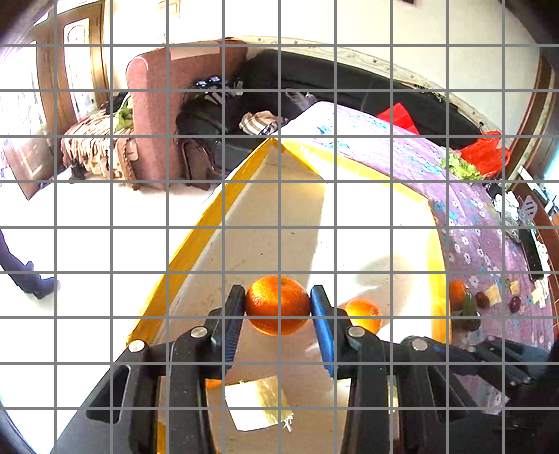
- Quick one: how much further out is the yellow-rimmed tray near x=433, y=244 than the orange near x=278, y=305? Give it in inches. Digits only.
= 3.6
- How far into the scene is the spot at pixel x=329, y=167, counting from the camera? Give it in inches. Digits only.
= 10.0
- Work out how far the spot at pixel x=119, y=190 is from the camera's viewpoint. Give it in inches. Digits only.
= 48.5
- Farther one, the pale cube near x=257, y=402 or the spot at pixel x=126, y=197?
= spot at pixel x=126, y=197
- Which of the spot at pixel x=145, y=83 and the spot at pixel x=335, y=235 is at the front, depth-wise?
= spot at pixel x=335, y=235
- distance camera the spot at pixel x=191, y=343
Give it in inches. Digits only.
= 2.6
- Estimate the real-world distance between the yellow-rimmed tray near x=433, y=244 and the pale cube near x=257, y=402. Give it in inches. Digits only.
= 8.8
